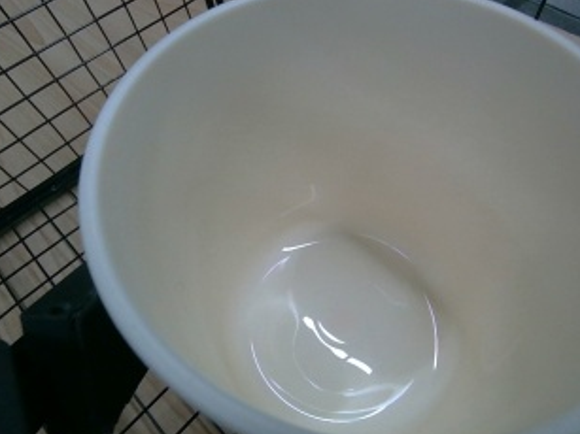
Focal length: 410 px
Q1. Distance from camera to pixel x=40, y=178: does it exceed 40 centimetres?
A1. No.

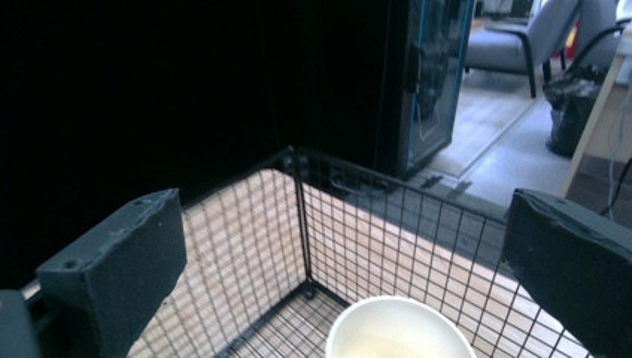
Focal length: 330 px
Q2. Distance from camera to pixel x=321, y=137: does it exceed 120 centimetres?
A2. Yes.

